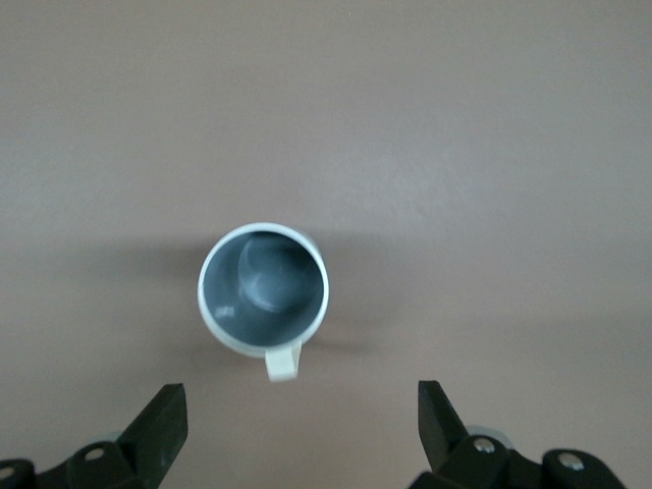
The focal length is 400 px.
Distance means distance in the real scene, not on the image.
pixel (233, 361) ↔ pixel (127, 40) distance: 11 inches.
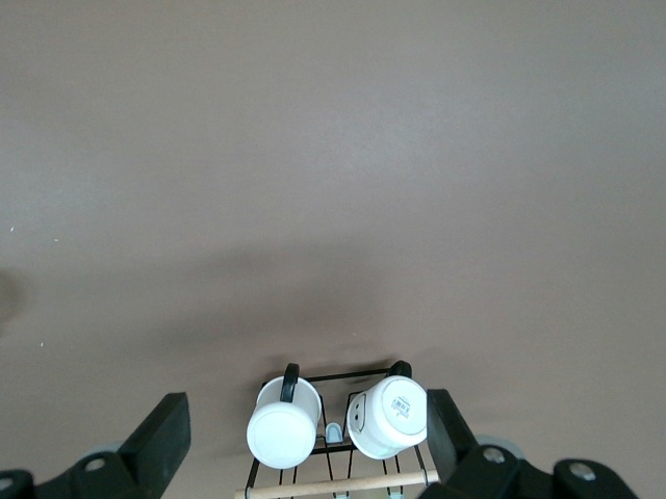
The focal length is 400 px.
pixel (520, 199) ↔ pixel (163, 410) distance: 23 inches.
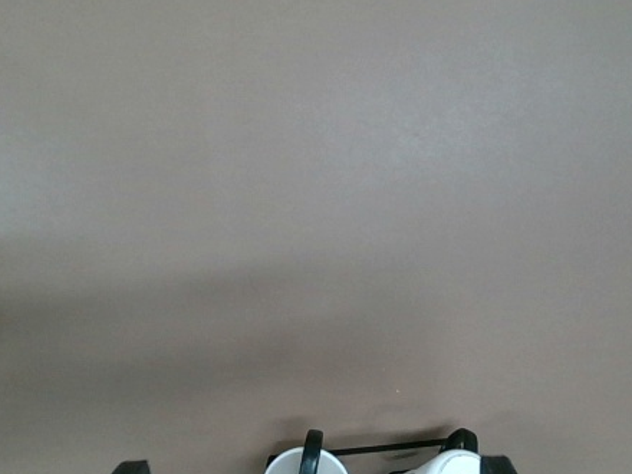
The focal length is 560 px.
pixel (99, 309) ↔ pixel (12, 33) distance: 12 inches.
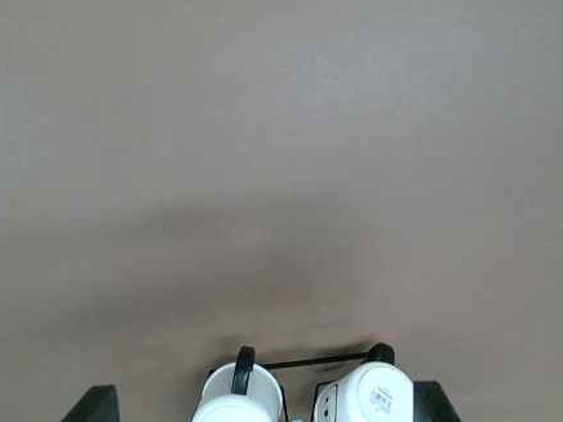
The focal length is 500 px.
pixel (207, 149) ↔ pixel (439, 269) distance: 13 inches.
